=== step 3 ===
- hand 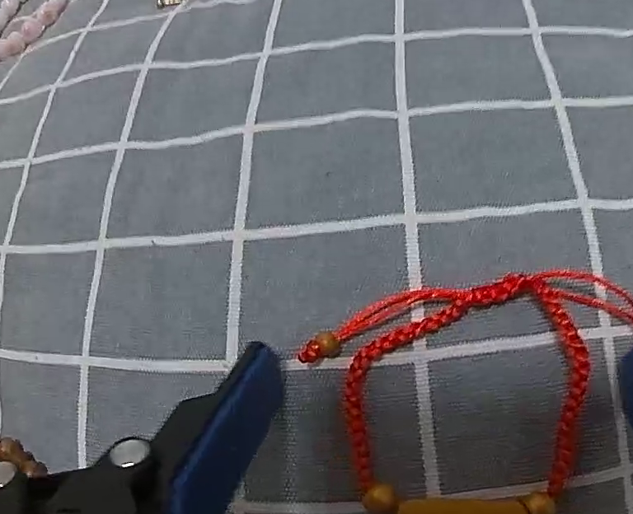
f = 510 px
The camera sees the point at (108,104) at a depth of 0.181 meters.
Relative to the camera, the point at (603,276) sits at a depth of 0.117 meters.
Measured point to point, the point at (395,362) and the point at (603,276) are 0.059 meters apart.
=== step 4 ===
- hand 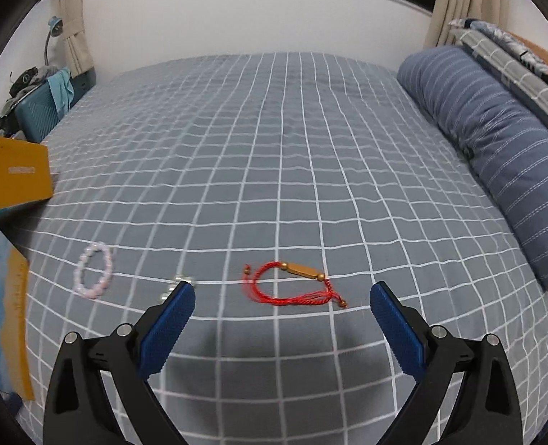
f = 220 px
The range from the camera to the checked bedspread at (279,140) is 0.383 meters.
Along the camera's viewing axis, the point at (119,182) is 0.301 meters out.
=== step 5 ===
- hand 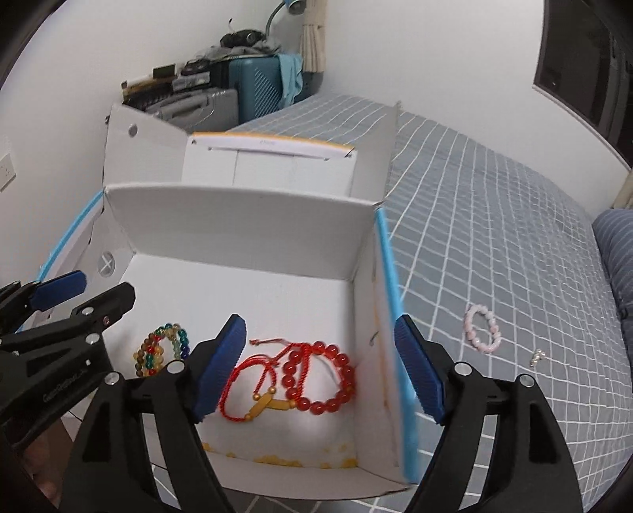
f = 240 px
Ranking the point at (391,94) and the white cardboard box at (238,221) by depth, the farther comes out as the point at (391,94).
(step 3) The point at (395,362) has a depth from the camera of 0.123 meters.
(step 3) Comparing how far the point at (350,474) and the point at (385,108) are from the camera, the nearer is the point at (350,474).
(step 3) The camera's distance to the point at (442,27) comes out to 0.163 meters.
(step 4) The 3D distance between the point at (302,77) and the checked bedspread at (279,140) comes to 0.396 meters.
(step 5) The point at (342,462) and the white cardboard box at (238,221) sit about 0.262 meters from each other.
